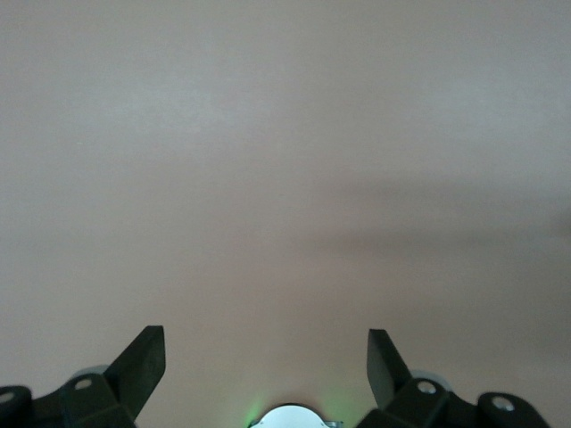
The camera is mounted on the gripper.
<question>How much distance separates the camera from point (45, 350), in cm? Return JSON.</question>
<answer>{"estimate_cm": 69.9}</answer>
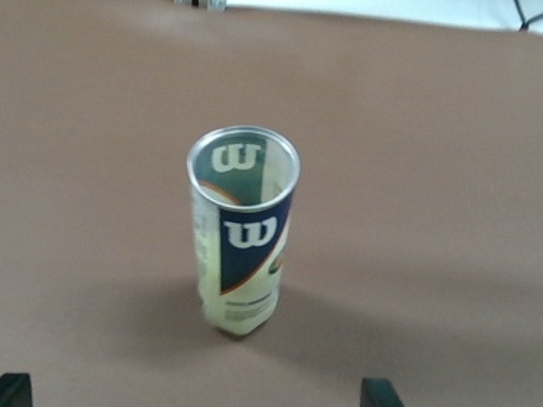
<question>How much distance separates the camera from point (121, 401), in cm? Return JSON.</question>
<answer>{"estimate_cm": 48.2}</answer>
